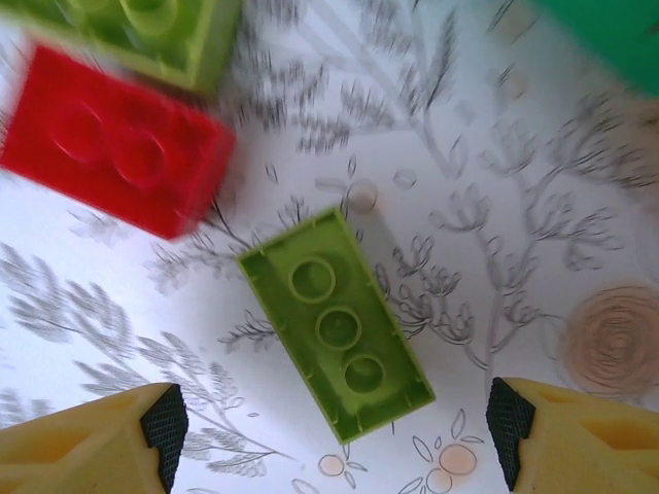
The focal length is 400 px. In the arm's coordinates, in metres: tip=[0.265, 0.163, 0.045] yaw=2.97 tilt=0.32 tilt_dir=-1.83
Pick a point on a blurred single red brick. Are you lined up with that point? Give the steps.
Blurred single red brick: at (113, 139)
Going straight down, the gripper lands at: (333, 358)
Error right in the image ≈ -0.053 m
Error up in the image ≈ 0.062 m
Image right, in the arm's axes = (cos(yaw), sin(yaw)) = (cos(2.97), sin(2.97)) = (-0.985, 0.171)
Image up, in the arm's axes = (-sin(yaw), cos(yaw)) = (-0.171, -0.985)
Move = error right × image right + error up × image up = -0.053 × (-0.985, 0.171) + 0.062 × (-0.171, -0.985) = (0.042, -0.070) m
Goal = tip + move = (0.265, 0.163) + (0.042, -0.070) = (0.307, 0.093) m
Distance to move = √(0.042² + (-0.070)²) = 0.082 m
Lined up (within 0.02 m)? 0.082 ≥ 0.02, so no
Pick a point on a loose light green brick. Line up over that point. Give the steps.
Loose light green brick: at (335, 324)
Going straight down, the gripper lands at: (333, 358)
Error right in the image ≈ 0.000 m
Error up in the image ≈ 0.010 m
Image right, in the arm's axes = (cos(yaw), sin(yaw)) = (cos(2.97), sin(2.97)) = (-0.985, 0.171)
Image up, in the arm's axes = (-sin(yaw), cos(yaw)) = (-0.171, -0.985)
Move = error right × image right + error up × image up = 0.000 × (-0.985, 0.171) + 0.010 × (-0.171, -0.985) = (-0.002, -0.010) m
Goal = tip + move = (0.265, 0.163) + (-0.002, -0.010) = (0.263, 0.153) m
Distance to move = √((-0.002)² + (-0.010)²) = 0.010 m
Already lined up (within 0.02 m)? 0.010 < 0.02, so yes
